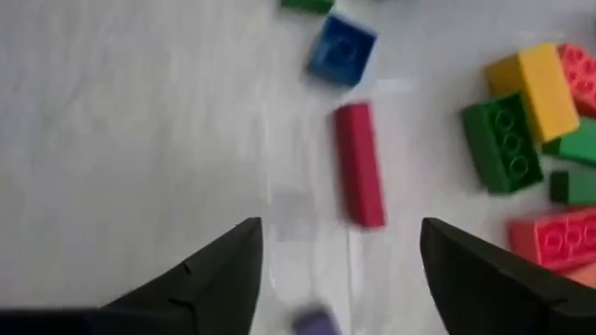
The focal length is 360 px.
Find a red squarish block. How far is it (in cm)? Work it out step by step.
Pixel: (359, 172)
Edges: (350, 104), (367, 225)
Apparent span = √((367 - 350)² + (225 - 104)²) = 122 px
Real span ≈ 7.2 cm
Distance = focal length · real span / apparent span = 360 · 7.2 / 122 = 21.2 cm
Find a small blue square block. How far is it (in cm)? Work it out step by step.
Pixel: (347, 41)
Edges: (331, 80), (353, 24)
Apparent span = √((353 - 331)² + (80 - 24)²) = 60 px
Real span ≈ 3.5 cm
Distance = focal length · real span / apparent span = 360 · 3.5 / 60 = 21.0 cm
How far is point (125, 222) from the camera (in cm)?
20.1
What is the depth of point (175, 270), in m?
0.072
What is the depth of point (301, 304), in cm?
22.2
